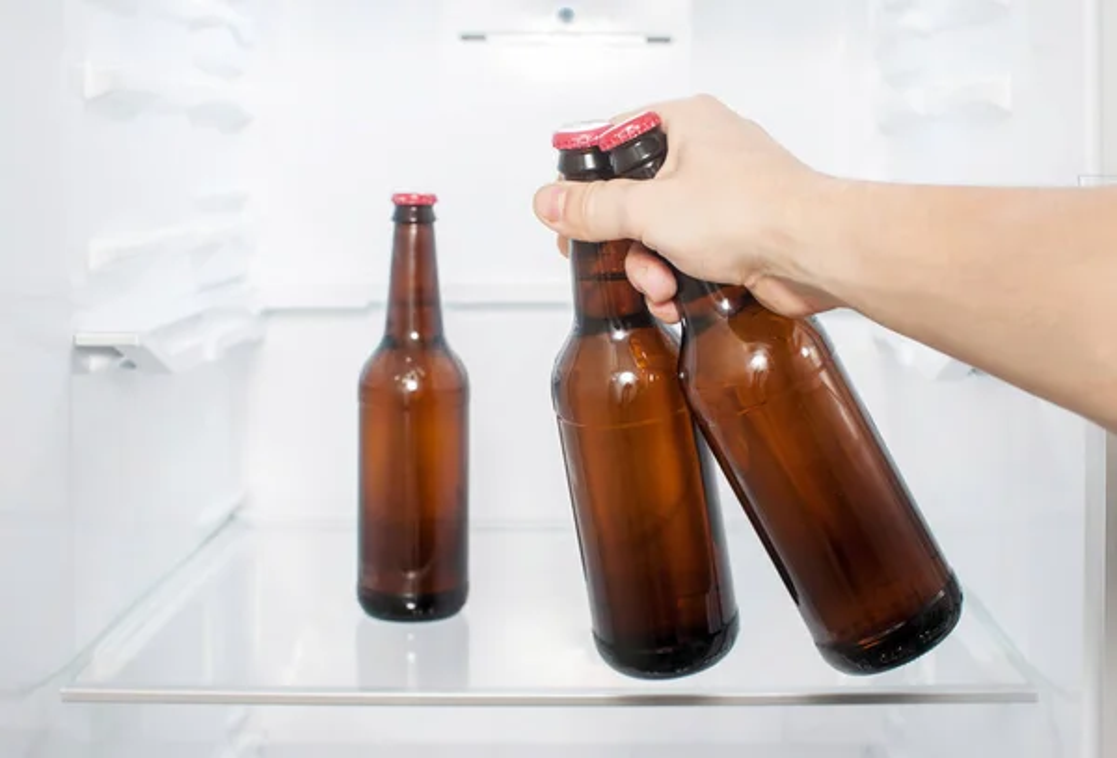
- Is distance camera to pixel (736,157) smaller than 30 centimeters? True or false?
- false
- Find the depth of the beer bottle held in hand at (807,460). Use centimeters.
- around 62.0 centimeters
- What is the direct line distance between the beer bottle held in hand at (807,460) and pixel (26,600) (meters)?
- around 0.308 meters
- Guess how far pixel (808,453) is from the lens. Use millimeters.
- around 620 millimeters
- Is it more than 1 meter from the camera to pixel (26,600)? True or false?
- false
